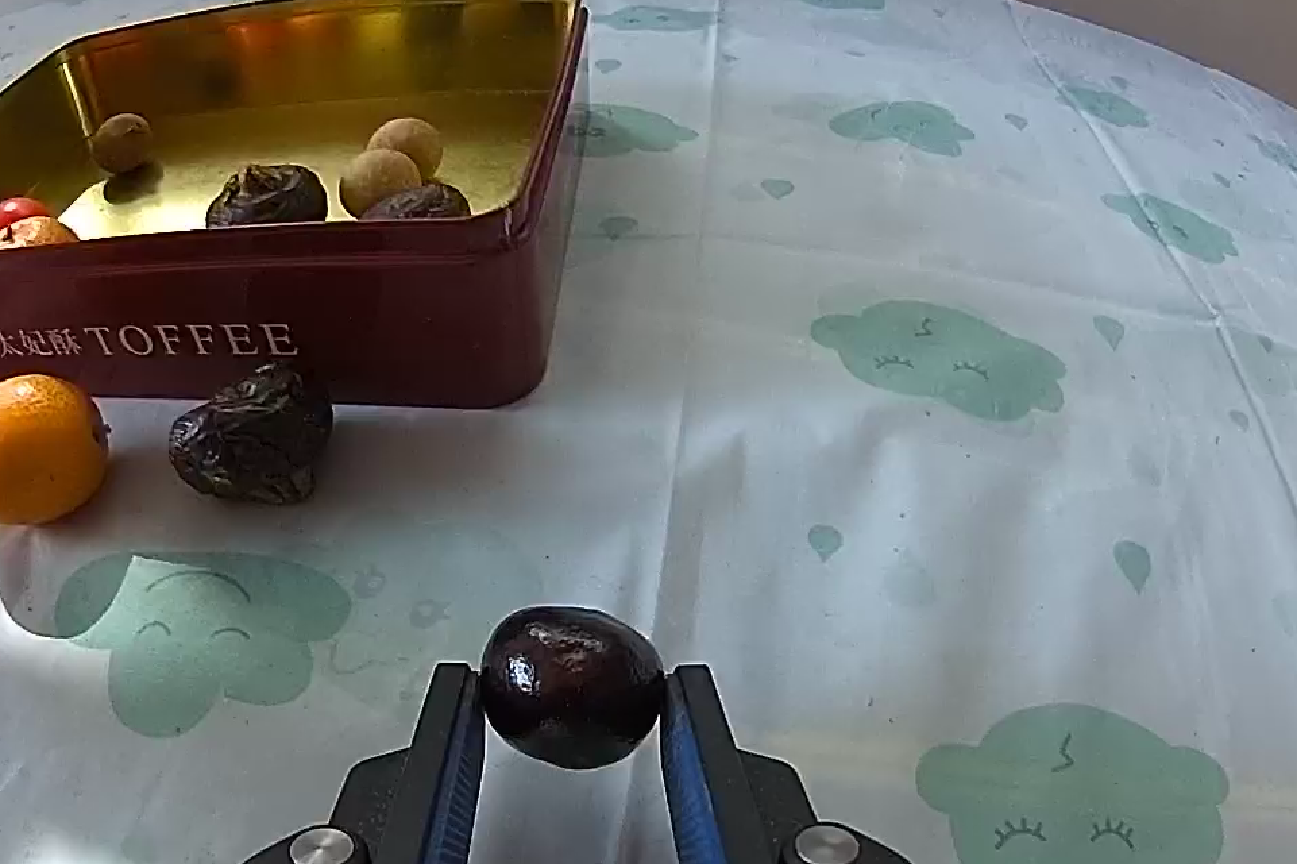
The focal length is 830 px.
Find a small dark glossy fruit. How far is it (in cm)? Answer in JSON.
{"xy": [571, 685], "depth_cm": 11.0}
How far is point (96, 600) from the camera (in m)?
0.164
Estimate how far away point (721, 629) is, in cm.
15.8
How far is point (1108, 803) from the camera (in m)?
0.128
